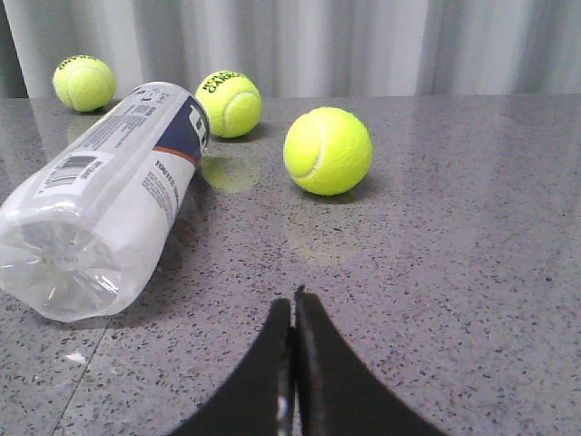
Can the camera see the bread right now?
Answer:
No
